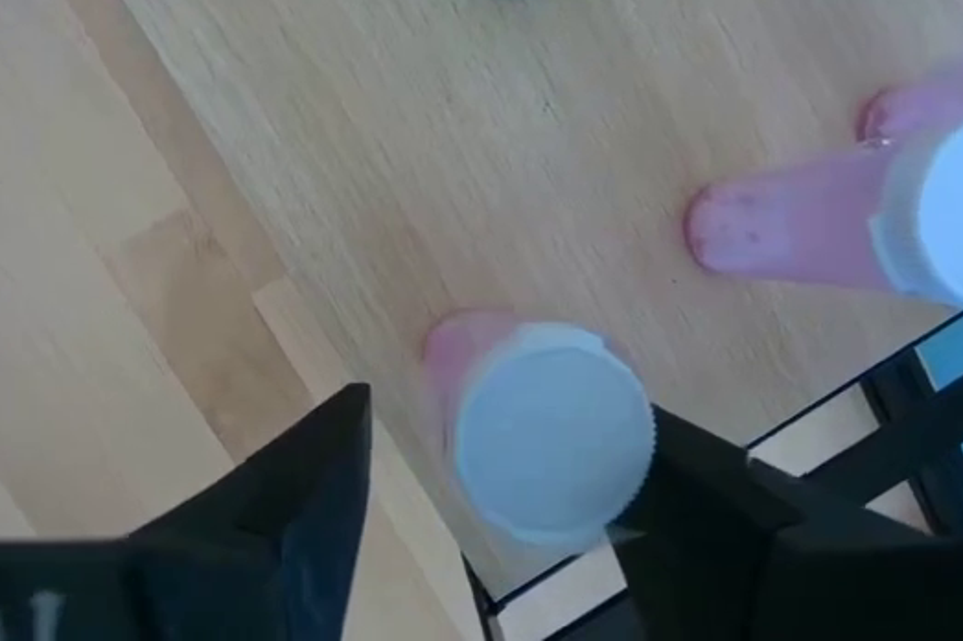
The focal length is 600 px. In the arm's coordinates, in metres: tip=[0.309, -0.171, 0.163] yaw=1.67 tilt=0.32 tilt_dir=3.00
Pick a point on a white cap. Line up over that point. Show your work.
White cap: at (941, 225)
Going straight down, the gripper lands at: (482, 405)
Gap right in the picture ≈ 0.050 m
Gap up in the picture ≈ 0.029 m
Picture right, in the arm's axes = (cos(yaw), sin(yaw)) = (cos(1.67), sin(1.67)) = (-0.099, 0.995)
Picture up, in the arm's axes = (-sin(yaw), cos(yaw)) = (-0.995, -0.099)
Move = gap right × picture right + gap up × picture up = 0.050 × (-0.099, 0.995) + 0.029 × (-0.995, -0.099) = (-0.034, 0.047) m
New position = tip + move = (0.309, -0.171) + (-0.034, 0.047) = (0.275, -0.124) m
Length of the move = √((-0.034)² + 0.047²) = 0.058 m
Already lined up (within 0.02 m)? 0.058 ≥ 0.02, so no
